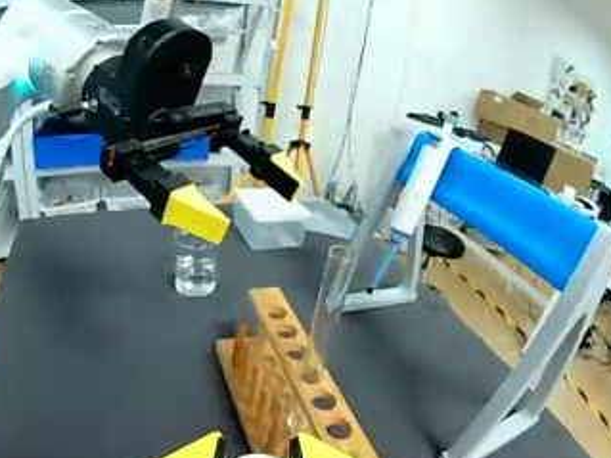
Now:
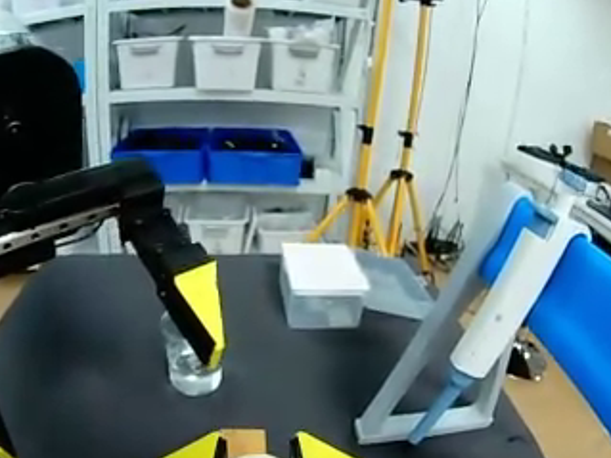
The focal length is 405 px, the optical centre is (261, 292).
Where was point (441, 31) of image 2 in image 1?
[336, 15]
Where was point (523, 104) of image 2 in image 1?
[412, 78]
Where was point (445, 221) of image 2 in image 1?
[340, 185]
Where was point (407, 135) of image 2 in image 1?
[304, 108]
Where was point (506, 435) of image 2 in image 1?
[430, 305]
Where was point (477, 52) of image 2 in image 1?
[369, 32]
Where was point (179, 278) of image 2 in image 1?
[271, 157]
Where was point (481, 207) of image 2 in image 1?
[372, 170]
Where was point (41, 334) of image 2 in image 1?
[47, 275]
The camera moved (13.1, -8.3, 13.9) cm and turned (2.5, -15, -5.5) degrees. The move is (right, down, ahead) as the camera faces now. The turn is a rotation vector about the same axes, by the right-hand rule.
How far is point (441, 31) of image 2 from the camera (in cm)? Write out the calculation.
In image 1: (336, 15)
Lens distortion: too large to triangulate
Depth ~ 183.3 cm
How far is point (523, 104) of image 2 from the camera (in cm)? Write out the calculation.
In image 1: (412, 78)
Lens distortion: too large to triangulate
Depth ~ 207.2 cm
